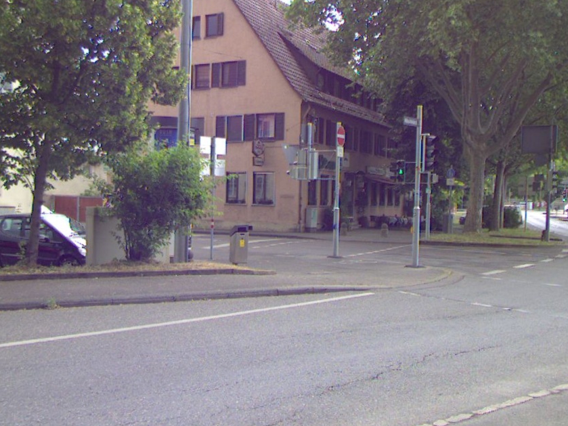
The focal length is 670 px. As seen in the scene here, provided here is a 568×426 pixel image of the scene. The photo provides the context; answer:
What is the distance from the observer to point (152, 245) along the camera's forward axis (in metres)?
15.0

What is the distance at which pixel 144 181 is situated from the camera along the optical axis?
1289 cm

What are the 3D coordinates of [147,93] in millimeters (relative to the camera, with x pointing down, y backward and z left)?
(-2180, -12438, 2616)

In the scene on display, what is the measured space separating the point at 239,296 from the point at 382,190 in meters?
37.7

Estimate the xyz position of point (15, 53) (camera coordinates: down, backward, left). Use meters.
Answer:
(-2.75, -11.43, 4.79)

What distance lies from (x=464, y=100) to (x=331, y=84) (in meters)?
9.00

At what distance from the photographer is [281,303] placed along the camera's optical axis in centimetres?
1008

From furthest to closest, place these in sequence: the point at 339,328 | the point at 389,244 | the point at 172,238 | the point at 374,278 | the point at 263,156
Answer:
the point at 263,156
the point at 389,244
the point at 172,238
the point at 374,278
the point at 339,328

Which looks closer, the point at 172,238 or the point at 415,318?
the point at 415,318

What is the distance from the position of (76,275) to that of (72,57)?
3889 mm

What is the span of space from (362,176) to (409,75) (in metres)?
9.55

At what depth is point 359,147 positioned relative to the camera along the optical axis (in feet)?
139

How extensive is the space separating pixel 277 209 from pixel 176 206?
71.1 ft

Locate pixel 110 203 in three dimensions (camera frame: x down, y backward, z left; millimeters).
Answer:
(-176, -12493, 3354)

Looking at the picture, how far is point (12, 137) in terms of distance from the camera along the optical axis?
1165cm

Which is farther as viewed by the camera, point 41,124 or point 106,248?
point 106,248

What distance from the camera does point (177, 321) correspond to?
8.18 m

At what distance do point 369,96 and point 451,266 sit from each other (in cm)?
3094

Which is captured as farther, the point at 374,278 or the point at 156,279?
the point at 374,278

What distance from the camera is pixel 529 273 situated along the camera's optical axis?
53.0 feet

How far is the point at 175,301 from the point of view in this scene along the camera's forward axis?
963 centimetres

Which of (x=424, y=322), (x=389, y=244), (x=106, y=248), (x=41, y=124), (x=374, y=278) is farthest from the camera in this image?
(x=389, y=244)

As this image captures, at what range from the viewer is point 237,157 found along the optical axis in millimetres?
35334
